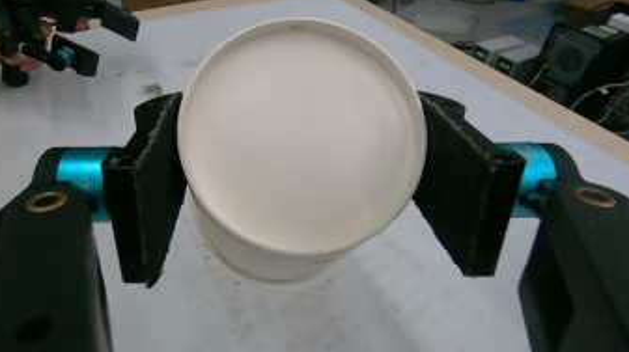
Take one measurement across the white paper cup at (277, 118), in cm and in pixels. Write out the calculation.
Real size ≈ 5.6 cm
Endpoints: (225, 41), (361, 242)
Size in the image = √((361 − 225)² + (242 − 41)²) = 243 px
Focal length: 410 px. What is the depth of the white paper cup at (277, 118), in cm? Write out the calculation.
Depth = focal length × real size ÷ size in the image = 410 × 5.6 ÷ 243 = 9.4 cm
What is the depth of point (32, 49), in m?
0.33
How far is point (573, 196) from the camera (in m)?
0.07
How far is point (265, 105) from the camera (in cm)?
9.7
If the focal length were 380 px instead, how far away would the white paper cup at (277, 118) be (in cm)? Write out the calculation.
Depth = focal length × real size ÷ size in the image = 380 × 5.6 ÷ 243 = 8.8 cm
